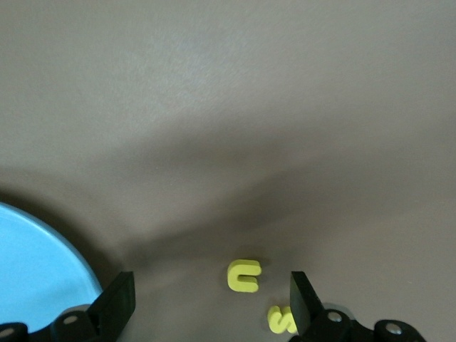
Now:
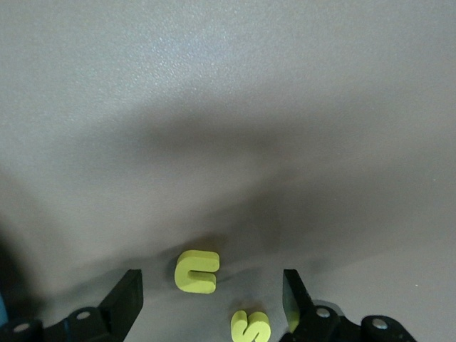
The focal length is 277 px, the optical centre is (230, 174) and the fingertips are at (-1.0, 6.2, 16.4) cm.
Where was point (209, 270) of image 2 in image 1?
[253, 274]
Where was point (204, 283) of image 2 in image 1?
[250, 284]
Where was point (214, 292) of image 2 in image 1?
[257, 291]
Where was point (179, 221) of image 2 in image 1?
[225, 235]
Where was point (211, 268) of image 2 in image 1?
[255, 273]
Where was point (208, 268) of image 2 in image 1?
[252, 272]
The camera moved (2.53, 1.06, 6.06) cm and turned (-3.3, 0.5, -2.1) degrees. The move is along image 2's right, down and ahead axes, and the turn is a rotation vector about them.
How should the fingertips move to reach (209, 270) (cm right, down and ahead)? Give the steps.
Match in image 1: (253, 274)
Lens distortion: small
With the camera's turn undone = (253, 274) rotated by (3.3, -0.5, 2.1) degrees = (247, 257)
Shift in x = 247 - 209 = 38 px
Pixels from centre = 247 - 230 = 17 px
Depth = (focal length × move right - pixels from centre × move ahead) / shift = (277 × 2.53 - 17 × 6.06) / 38 = (700.81 - 103.02) / 38 = 597.79 / 38 = 15.7 cm
Right of the camera = (x - centre x) × depth / focal length = (209 - 230) × 15.7 / 277 = -1.2 cm
Down from the camera = (y - centre y) × depth / focal length = (270 - 174) × 15.7 / 277 = 5.4 cm
From the fingertips = (right, down, depth) - fingertips = (-1.2, 5.4, 15.7) - (-1.0, 6.2, 16.4) = (-0.2, -0.8, -0.7) cm
If I closed now, would that point be between the fingertips? yes
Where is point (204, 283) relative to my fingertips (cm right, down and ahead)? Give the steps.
Match in image 1: (250, 284)
Lens distortion: small
With the camera's turn undone = (250, 284) rotated by (3.3, -0.5, 2.1) degrees = (244, 266)
Shift in x = 244 - 204 = 40 px
Pixels from centre = 244 - 230 = 14 px
Depth = (focal length × move right - pixels from centre × move ahead) / shift = (277 × 2.53 - 14 × 6.06) / 40 = (700.81 - 84.84) / 40 = 615.97 / 40 = 15.4 cm
Right of the camera = (x - centre x) × depth / focal length = (204 - 230) × 15.4 / 277 = -1.4 cm
Down from the camera = (y - centre y) × depth / focal length = (283 - 174) × 15.4 / 277 = 6.1 cm
From the fingertips = (right, down, depth) - fingertips = (-1.4, 6.1, 15.4) - (-1.0, 6.2, 16.4) = (-0.4, -0.1, -1.0) cm
If I closed now, would that point be between the fingertips? yes
